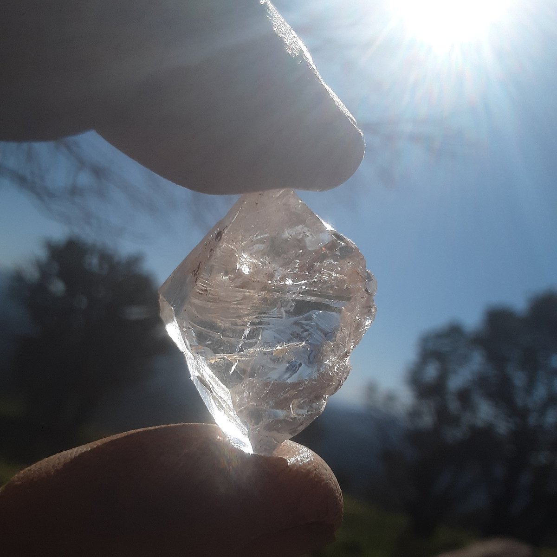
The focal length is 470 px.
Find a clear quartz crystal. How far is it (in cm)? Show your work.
Position in the image: (269, 317)
Edges: (251, 450), (285, 190)
Span in the image = √((285 − 251)² + (450 − 190)²) = 262 px
Real span ≈ 3.4 cm
Distance from the camera = focal length × real span / span in the image = 470 × 3.4 / 262 = 6.1 cm
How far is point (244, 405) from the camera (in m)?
0.059
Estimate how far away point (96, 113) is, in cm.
4.7
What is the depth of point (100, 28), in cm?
4.5
